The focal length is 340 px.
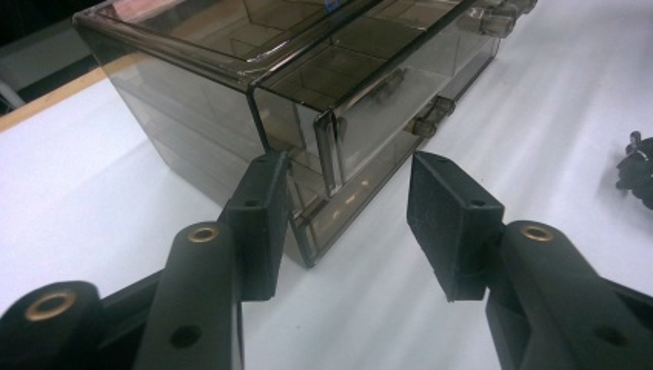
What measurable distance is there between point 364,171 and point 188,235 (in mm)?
108

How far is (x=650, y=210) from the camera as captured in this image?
6.65 inches

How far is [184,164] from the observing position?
195mm

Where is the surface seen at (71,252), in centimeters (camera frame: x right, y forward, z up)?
(-14.9, 19.4, -3.9)

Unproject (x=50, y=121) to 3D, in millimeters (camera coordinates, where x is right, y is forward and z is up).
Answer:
(-247, 296, 57)

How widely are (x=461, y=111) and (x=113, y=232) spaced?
0.242 metres

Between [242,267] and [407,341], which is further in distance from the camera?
[407,341]

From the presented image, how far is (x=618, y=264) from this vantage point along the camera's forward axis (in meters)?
0.153

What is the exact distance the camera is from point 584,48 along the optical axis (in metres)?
0.276

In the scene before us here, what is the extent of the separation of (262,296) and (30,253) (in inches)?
7.79

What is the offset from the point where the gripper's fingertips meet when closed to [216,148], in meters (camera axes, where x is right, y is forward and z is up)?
(-0.056, 0.027, 0.023)

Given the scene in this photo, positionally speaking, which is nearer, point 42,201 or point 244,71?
point 244,71

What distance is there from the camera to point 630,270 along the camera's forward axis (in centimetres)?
15.0

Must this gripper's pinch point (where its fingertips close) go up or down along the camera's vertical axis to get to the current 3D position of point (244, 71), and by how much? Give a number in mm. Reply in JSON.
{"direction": "up", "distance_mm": 42}

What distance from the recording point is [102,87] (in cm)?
32.7

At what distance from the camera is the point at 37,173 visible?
0.248 metres

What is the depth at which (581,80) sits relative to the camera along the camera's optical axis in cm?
24.6

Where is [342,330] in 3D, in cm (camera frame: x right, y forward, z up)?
(0.7, 14.7, -6.4)

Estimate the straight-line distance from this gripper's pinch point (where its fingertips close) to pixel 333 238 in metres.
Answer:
0.062

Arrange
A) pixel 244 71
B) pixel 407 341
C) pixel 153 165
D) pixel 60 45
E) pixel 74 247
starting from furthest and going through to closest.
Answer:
pixel 60 45
pixel 153 165
pixel 74 247
pixel 407 341
pixel 244 71

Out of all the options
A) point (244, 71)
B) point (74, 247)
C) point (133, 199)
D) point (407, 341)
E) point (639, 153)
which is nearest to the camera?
point (244, 71)

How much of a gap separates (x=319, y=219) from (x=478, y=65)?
0.186 metres

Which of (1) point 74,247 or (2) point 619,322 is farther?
(1) point 74,247

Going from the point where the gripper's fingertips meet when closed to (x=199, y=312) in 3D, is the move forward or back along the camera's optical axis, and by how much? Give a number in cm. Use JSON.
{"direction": "back", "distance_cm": 5.9}

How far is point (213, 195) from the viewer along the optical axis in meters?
0.197

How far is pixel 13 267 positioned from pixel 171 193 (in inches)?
3.68

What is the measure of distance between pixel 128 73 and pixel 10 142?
0.214 meters
